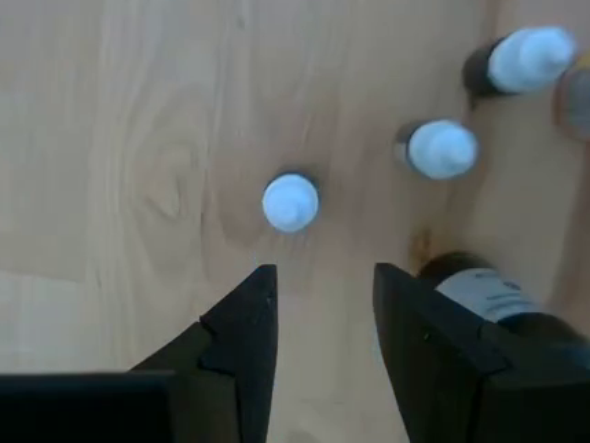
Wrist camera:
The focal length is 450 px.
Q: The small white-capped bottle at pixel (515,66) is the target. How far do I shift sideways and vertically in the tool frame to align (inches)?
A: 2.2 inches right, 1.9 inches up.
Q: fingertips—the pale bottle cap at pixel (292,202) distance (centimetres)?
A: About 3.9 centimetres.
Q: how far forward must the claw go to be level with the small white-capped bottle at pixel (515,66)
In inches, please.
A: About 1.4 inches.
